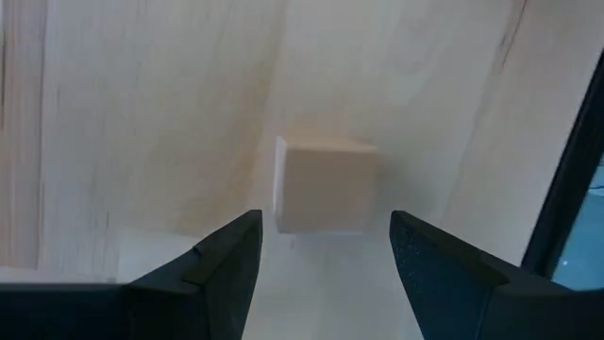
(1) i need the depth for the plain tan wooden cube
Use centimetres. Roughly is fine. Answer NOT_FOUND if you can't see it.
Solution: 12 centimeters
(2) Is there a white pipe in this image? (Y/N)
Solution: N
